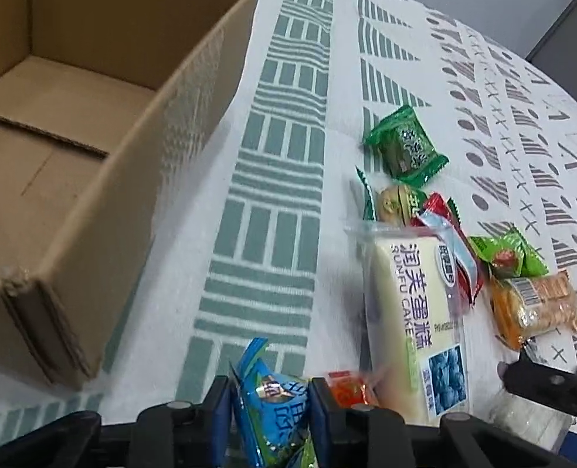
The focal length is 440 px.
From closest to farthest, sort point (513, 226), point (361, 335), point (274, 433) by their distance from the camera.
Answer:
1. point (274, 433)
2. point (361, 335)
3. point (513, 226)

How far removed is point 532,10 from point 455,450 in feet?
5.558

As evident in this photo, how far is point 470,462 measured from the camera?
0.227 feet

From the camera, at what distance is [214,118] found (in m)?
0.229

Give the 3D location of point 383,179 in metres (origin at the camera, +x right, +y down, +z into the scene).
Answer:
(0.065, -0.038, 0.295)

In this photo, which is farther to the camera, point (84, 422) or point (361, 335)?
point (361, 335)

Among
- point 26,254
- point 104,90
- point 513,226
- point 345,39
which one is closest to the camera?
point 26,254

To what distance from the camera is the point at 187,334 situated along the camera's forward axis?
7.48 inches

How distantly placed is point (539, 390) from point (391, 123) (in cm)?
20.2

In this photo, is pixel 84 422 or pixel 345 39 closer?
pixel 84 422

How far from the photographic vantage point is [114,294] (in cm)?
14.2

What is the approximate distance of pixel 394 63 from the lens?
0.404 meters

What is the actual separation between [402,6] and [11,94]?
47.5cm

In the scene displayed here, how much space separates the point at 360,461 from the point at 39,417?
13.2 centimetres

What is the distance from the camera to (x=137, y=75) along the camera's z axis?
0.840 ft

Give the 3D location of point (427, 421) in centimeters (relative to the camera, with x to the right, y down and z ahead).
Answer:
(6.2, 8.1, 17.2)

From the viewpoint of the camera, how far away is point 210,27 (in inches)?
8.84

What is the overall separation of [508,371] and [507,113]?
34.6 centimetres

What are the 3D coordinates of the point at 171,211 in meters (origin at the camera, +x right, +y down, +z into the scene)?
(-0.062, -0.013, 0.225)

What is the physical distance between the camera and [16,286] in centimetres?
8.0

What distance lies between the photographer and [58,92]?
0.779 ft

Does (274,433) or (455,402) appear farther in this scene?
(455,402)

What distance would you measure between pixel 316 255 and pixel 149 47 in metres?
0.160
